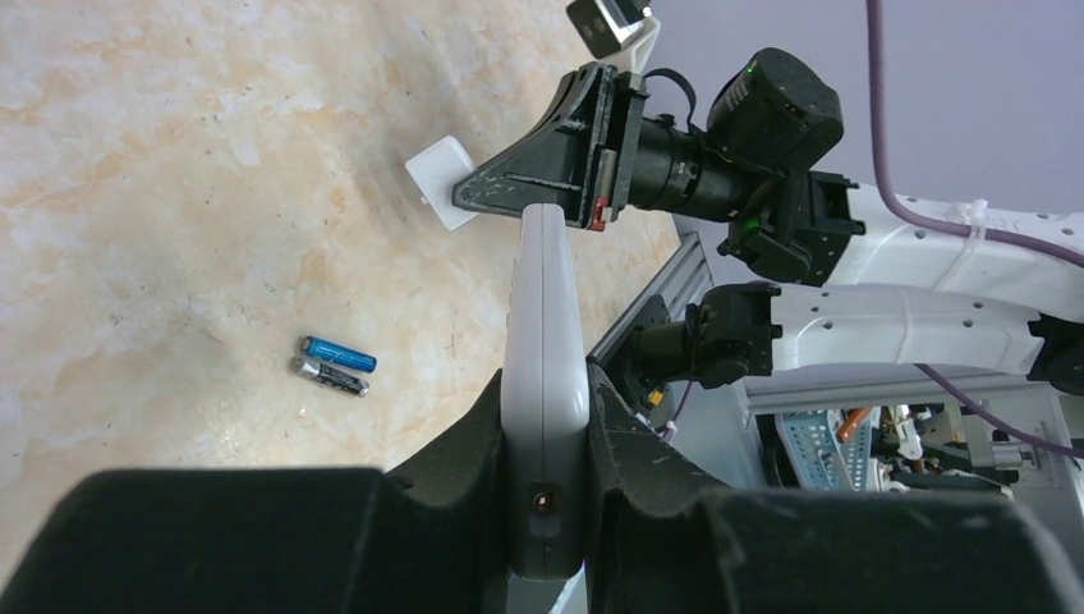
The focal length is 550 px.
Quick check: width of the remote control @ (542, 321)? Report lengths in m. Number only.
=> 0.016
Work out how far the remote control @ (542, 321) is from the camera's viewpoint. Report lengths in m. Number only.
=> 0.118
